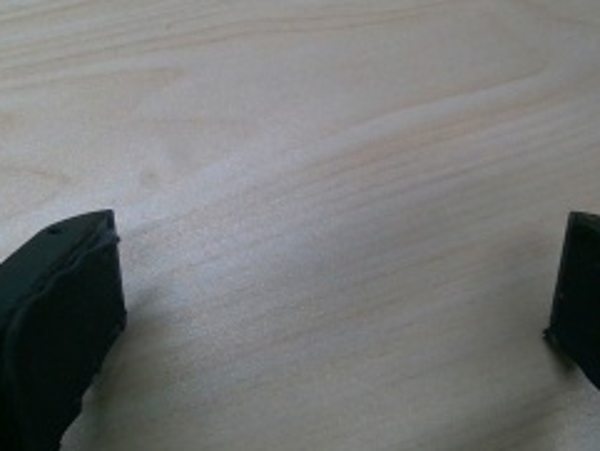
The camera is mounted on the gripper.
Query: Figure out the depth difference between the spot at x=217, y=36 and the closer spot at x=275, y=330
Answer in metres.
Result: 0.032 m.
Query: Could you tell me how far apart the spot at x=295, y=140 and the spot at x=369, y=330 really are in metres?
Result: 0.048 m.
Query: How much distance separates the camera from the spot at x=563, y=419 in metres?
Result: 0.105 m.
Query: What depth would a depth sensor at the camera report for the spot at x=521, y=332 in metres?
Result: 0.112 m.
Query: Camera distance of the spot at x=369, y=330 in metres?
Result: 0.112 m.
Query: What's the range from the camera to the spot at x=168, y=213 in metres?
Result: 0.122 m.
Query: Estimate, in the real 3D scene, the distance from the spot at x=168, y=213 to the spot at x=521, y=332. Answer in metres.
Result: 0.080 m.
